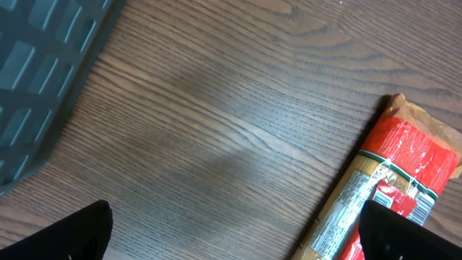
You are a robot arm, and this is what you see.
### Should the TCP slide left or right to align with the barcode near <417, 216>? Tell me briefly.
The barcode near <417, 216> lies to the gripper's right.

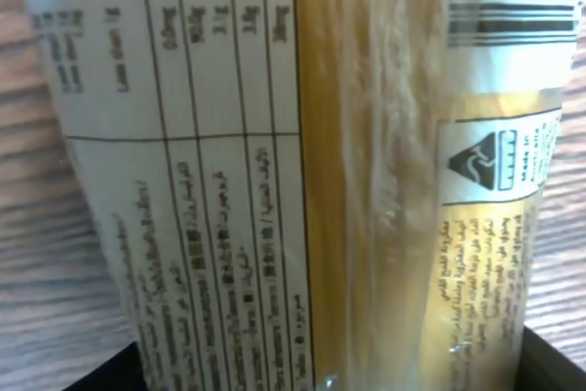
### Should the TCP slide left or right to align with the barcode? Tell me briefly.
The barcode lies to the gripper's right.

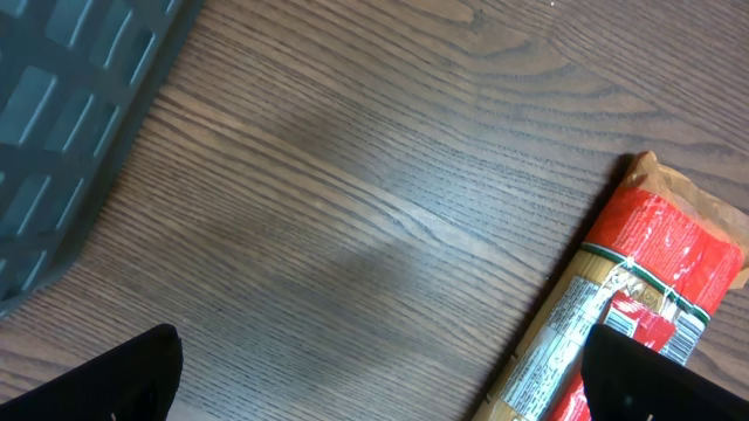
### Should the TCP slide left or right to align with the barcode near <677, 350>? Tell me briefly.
The barcode near <677, 350> lies to the gripper's right.

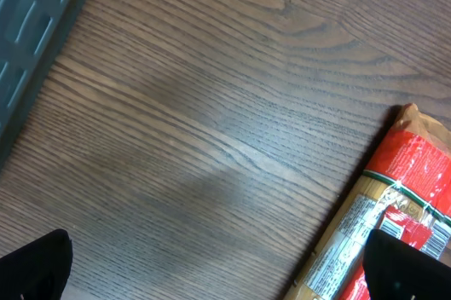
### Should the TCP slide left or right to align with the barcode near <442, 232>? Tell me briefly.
The barcode near <442, 232> lies to the gripper's right.

